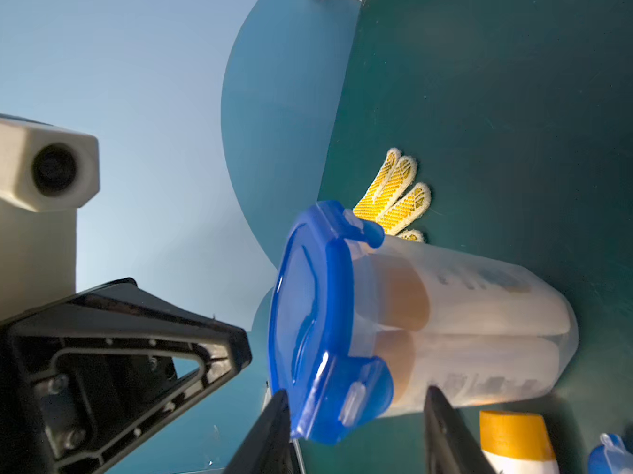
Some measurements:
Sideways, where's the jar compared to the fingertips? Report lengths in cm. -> right by 7.0 cm
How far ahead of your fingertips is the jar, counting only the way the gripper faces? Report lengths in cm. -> ~5.1 cm
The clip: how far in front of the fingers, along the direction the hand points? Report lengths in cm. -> ~0.6 cm
